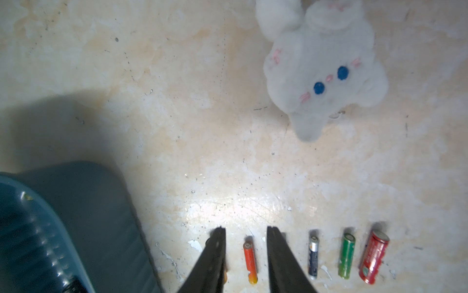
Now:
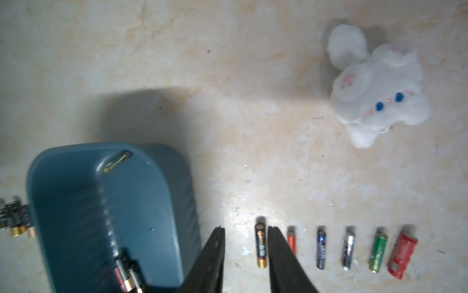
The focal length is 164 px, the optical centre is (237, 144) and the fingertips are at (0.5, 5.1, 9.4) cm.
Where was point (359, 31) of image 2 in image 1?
out of view
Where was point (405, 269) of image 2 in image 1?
[378, 272]
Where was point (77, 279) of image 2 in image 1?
out of view
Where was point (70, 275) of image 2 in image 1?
out of view
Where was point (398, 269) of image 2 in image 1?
[370, 273]
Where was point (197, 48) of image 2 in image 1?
[102, 37]
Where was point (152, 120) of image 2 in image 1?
[72, 132]
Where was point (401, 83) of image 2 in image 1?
[343, 53]
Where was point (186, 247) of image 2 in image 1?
[121, 277]
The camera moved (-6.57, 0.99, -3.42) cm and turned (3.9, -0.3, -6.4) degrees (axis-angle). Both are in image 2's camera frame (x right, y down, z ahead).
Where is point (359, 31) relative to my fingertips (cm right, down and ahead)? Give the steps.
Same point in image 1: out of view, so can't triangulate
Depth by eye ≈ 15.1 cm
Right of the camera ≈ 11.2 cm
Down from the camera ≈ -9.7 cm
Offset = (right, down, depth) - fingertips = (11.2, -9.7, 15.1) - (0.5, 5.1, 9.4) = (10.7, -14.8, 5.7) cm
Between the fingers? no
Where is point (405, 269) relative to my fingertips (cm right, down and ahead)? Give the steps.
Same point in image 1: (378, 272)
Lens distortion: small
Without the rotation = (378, 272) rotated by (-3.9, 0.3, 6.4) degrees = (372, 308)
Shift in y = 308 - 269 = 39 px
Pixels from centre = 308 - 144 = 164 px
Depth = (focal length × move down - pixels from centre × move ahead) / shift = (164 × 0.99 - 164 × (-3.42)) / 39 = (162.36 - (-560.88)) / 39 = 723.24 / 39 = 18.5 cm
Right of the camera ≈ 19.0 cm
Down from the camera ≈ 13.2 cm
Offset = (right, down, depth) - fingertips = (19.0, 13.2, 18.5) - (0.5, 5.1, 9.4) = (18.5, 8.1, 9.1) cm
Between the fingers? no
